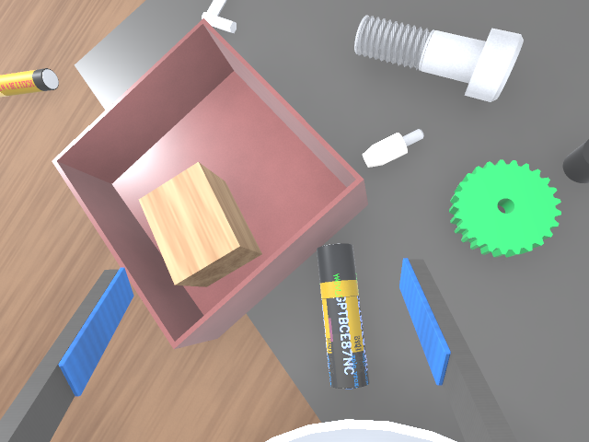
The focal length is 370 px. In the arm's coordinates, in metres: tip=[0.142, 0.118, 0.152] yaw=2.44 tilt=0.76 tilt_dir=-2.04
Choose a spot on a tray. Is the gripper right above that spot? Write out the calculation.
Tray: at (236, 146)
Spot straight below the gripper: (319, 286)
Gap right in the picture ≈ -0.046 m
Gap up in the picture ≈ 0.082 m
Picture right, in the arm's axes = (cos(yaw), sin(yaw)) = (cos(2.44), sin(2.44)) = (-0.764, 0.645)
Picture up, in the arm's axes = (-sin(yaw), cos(yaw)) = (-0.645, -0.764)
Move = gap right × picture right + gap up × picture up = -0.046 × (-0.764, 0.645) + 0.082 × (-0.645, -0.764) = (-0.018, -0.092) m
New position = tip + move = (0.142, 0.118) + (-0.018, -0.092) = (0.124, 0.026) m
Length of the move = √((-0.018)² + (-0.092)²) = 0.094 m
Lined up (within 0.02 m)? 0.094 ≥ 0.02, so no
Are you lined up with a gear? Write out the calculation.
Gear: at (514, 199)
Spot straight below the gripper: (319, 286)
Gap right in the picture ≈ 0.093 m
Gap up in the picture ≈ 0.035 m
Picture right, in the arm's axes = (cos(yaw), sin(yaw)) = (cos(2.44), sin(2.44)) = (-0.764, 0.645)
Picture up, in the arm's axes = (-sin(yaw), cos(yaw)) = (-0.645, -0.764)
Move = gap right × picture right + gap up × picture up = 0.093 × (-0.764, 0.645) + 0.035 × (-0.645, -0.764) = (-0.094, 0.033) m
New position = tip + move = (0.142, 0.118) + (-0.094, 0.033) = (0.048, 0.151) m
Length of the move = √((-0.094)² + 0.033²) = 0.100 m
Lined up (within 0.02 m)? 0.100 ≥ 0.02, so no
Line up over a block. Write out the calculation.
Block: at (199, 227)
Spot straight below the gripper: (319, 286)
Gap right in the picture ≈ -0.051 m
Gap up in the picture ≈ 0.028 m
Picture right, in the arm's axes = (cos(yaw), sin(yaw)) = (cos(2.44), sin(2.44)) = (-0.764, 0.645)
Picture up, in the arm's axes = (-sin(yaw), cos(yaw)) = (-0.645, -0.764)
Move = gap right × picture right + gap up × picture up = -0.051 × (-0.764, 0.645) + 0.028 × (-0.645, -0.764) = (0.021, -0.054) m
New position = tip + move = (0.142, 0.118) + (0.021, -0.054) = (0.163, 0.064) m
Length of the move = √(0.021² + (-0.054)²) = 0.058 m
Already lined up (within 0.02 m)? 0.058 ≥ 0.02, so no
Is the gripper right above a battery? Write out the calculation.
Battery: at (342, 317)
Spot straight below the gripper: (319, 286)
Gap right in the picture ≈ 0.013 m
Gap up in the picture ≈ -0.015 m
Picture right, in the arm's axes = (cos(yaw), sin(yaw)) = (cos(2.44), sin(2.44)) = (-0.764, 0.645)
Picture up, in the arm's axes = (-sin(yaw), cos(yaw)) = (-0.645, -0.764)
Move = gap right × picture right + gap up × picture up = 0.013 × (-0.764, 0.645) + (-0.015) × (-0.645, -0.764) = (0.000, 0.020) m
New position = tip + move = (0.142, 0.118) + (0.000, 0.020) = (0.142, 0.138) m
Length of the move = √(0.000² + 0.020²) = 0.02000 m
Lined up (within 0.02 m)? 0.02000 ≥ 0.02, so no
